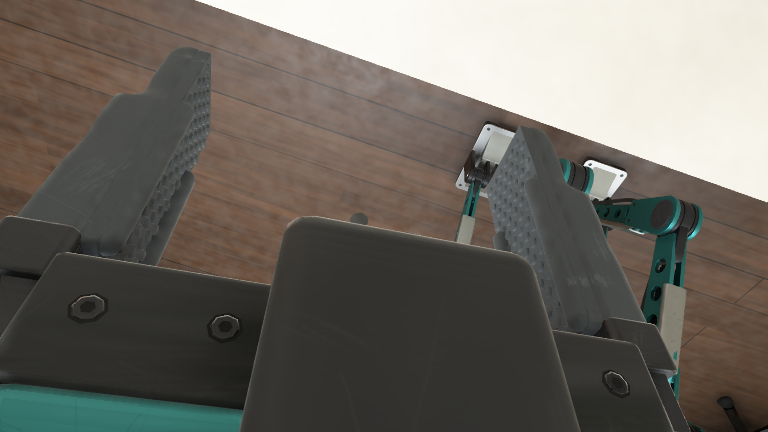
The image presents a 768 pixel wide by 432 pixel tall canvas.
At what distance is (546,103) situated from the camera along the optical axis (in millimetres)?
428

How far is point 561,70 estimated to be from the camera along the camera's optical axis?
408 mm

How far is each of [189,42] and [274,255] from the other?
2.344ft

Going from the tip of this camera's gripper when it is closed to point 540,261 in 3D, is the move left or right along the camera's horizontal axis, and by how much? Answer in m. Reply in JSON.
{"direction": "right", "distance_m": 0.047}

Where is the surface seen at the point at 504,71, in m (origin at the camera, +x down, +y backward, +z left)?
(-0.124, -0.415, -0.103)

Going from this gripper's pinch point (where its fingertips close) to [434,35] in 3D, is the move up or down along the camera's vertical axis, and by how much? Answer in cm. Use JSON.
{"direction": "up", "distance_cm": 12.3}

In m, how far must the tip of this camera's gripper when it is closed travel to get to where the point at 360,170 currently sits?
1.217

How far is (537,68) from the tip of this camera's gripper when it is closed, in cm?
30.4

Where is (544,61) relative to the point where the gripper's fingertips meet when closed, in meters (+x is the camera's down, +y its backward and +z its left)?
(-0.101, -0.250, -0.141)

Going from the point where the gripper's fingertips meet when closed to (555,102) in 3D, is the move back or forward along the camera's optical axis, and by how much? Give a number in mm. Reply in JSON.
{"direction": "forward", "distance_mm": 270}

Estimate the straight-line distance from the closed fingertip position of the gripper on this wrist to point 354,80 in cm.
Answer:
109.5

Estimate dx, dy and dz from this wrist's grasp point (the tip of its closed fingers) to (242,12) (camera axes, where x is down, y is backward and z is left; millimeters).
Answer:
(-147, -260, 115)

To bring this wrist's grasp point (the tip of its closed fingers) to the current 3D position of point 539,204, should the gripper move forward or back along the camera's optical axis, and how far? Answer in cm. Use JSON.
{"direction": "back", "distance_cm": 2.9}

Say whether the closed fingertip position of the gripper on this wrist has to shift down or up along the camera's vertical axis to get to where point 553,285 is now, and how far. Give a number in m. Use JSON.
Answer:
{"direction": "down", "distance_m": 0.045}

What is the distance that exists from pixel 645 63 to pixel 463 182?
0.920m

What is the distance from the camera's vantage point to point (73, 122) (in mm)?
1405

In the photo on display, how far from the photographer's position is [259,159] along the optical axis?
4.569 ft

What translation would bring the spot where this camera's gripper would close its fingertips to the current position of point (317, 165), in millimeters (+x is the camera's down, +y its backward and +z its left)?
(-115, -1222, 183)

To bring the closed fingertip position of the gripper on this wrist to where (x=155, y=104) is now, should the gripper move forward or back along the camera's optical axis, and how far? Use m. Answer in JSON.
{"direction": "back", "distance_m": 0.042}

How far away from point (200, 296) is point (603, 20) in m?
0.404
